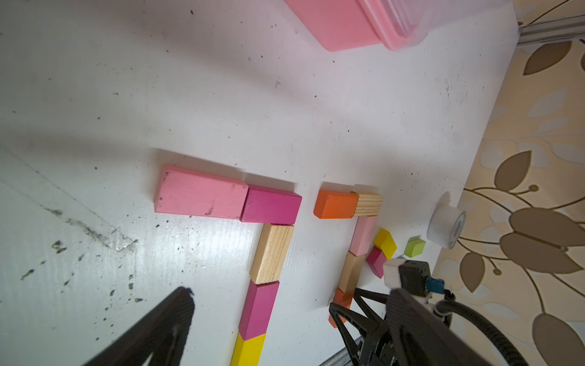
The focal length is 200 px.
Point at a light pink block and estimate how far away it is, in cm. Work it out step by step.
Location: (366, 221)
Edge pixels: (357, 256), (369, 216)
Size in pixels = √((369 - 357)² + (256 - 216)²) = 42 px
True size ≈ 5.9 cm
Distance = focal length · true size / size in pixels = 200 · 5.9 / 42 = 28.1 cm
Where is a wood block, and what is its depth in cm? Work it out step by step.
Location: (271, 250)
Edge pixels: (262, 283), (279, 225)
Size in pixels = √((279 - 262)² + (283 - 225)²) = 60 px
True size ≈ 6.0 cm
Distance = focal length · true size / size in pixels = 200 · 6.0 / 60 = 20.0 cm
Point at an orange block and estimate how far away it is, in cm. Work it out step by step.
Location: (336, 205)
Edge pixels: (334, 218), (337, 191)
Size in pixels = √((337 - 334)² + (218 - 191)²) = 27 px
True size ≈ 3.1 cm
Distance = focal length · true size / size in pixels = 200 · 3.1 / 27 = 23.0 cm
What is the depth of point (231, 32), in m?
0.14
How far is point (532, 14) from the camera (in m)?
0.49
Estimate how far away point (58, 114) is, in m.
0.11
